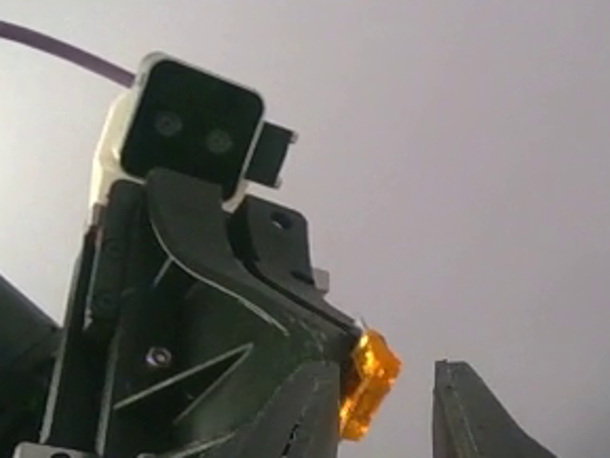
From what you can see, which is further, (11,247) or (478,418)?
(11,247)

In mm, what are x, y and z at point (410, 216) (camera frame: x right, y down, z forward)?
(98, -11, 758)

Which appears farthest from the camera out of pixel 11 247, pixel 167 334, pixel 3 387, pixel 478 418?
pixel 11 247

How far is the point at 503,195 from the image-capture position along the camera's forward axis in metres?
0.760

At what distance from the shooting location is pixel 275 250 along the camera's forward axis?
24.7 centimetres

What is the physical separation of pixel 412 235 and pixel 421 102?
0.399ft

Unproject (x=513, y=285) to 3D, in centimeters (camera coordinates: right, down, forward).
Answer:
(19.5, 5.3, 75.7)

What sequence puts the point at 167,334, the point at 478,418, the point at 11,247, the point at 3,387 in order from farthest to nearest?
the point at 11,247 > the point at 3,387 > the point at 167,334 > the point at 478,418

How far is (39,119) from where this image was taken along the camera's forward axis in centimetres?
74.5

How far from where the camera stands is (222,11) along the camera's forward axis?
29.66 inches

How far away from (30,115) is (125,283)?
1.803ft

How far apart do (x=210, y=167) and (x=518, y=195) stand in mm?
521

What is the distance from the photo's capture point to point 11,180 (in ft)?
2.439

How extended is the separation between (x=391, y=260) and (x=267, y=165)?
0.465m

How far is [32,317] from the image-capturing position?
0.997ft

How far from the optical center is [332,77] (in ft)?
2.484

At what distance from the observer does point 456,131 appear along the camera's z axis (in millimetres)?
760

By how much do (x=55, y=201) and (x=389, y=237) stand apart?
0.959 feet

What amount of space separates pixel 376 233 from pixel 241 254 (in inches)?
20.41

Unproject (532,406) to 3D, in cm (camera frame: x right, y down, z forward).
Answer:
(21.3, 16.6, 75.1)

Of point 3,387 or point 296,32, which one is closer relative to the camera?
point 3,387

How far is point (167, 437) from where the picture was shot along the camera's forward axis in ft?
0.702
